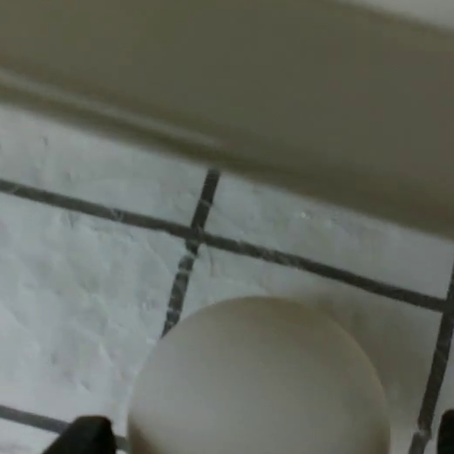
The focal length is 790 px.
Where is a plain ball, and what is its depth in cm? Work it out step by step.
Pixel: (259, 417)
Edge pixels: (128, 431), (389, 431)
Size in pixels = 389 - 128 = 261 px
True size ≈ 3.8 cm
Distance from the camera = focal length * true size / size in pixels = 790 * 3.8 / 261 = 11.5 cm
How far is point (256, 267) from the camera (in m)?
0.15
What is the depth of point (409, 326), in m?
0.14
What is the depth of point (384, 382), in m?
0.14
